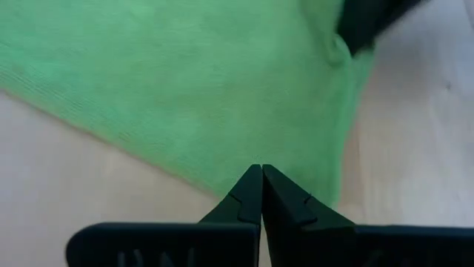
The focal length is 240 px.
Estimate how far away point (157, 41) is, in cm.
15.4
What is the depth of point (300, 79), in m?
0.150
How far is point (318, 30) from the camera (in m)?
0.164
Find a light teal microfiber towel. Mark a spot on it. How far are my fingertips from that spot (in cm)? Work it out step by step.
Where the fingertips would meet: at (261, 178), depth ≈ 11.0 cm
Light teal microfiber towel: at (215, 84), depth ≈ 14.6 cm
Forward = object depth - fingertip depth = 14.6 - 11.0 = 3.6 cm
Right of the fingertips ≈ -2.5 cm
Down from the fingertips ≈ -5.1 cm
Straight-line distance = √(forward² + right² + down²) = √(3.6² + (-2.5)² + (-5.1)²) = 6.7 cm
